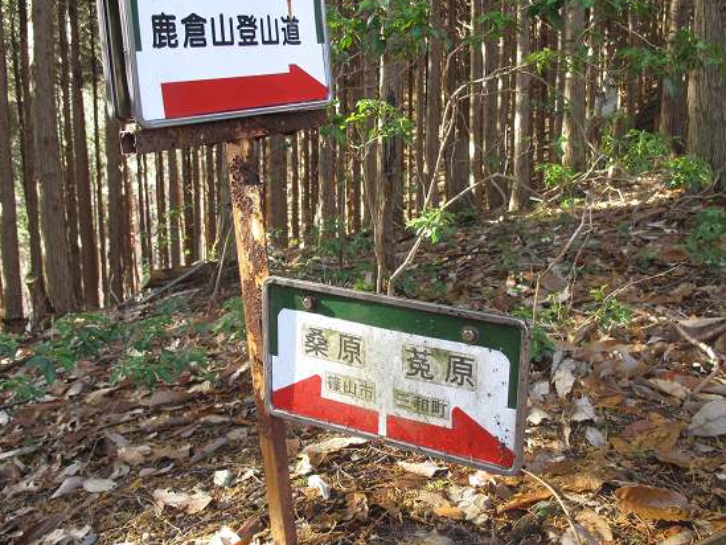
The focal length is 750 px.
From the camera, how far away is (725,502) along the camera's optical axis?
2705 millimetres

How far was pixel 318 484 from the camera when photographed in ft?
10.1

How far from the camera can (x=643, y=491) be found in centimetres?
275

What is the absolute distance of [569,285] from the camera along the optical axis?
515 cm

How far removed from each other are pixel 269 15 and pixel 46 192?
29.4 feet

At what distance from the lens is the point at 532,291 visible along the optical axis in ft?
17.9

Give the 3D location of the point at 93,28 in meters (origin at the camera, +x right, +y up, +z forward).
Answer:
(-5.76, 5.21, 16.49)

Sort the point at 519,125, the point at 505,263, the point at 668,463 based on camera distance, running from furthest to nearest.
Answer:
the point at 519,125
the point at 505,263
the point at 668,463

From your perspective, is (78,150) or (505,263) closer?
(505,263)

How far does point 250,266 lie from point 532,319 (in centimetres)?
220

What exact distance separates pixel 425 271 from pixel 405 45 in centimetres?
288

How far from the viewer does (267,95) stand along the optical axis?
2301 millimetres

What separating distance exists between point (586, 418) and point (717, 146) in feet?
15.9

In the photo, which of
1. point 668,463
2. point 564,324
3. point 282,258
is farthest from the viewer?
point 282,258

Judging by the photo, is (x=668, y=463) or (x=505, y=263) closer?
(x=668, y=463)

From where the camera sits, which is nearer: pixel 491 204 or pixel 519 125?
pixel 519 125

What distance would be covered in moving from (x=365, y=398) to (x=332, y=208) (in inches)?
449

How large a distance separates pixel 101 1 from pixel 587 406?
265 centimetres

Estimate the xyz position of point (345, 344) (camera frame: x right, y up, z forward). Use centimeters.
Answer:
(-5, -21, 221)

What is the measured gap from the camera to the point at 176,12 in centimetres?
207

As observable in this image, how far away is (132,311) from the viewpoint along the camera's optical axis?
823 centimetres

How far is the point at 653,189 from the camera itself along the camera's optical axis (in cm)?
602

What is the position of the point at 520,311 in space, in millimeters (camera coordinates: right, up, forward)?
(899, -223, 4245)
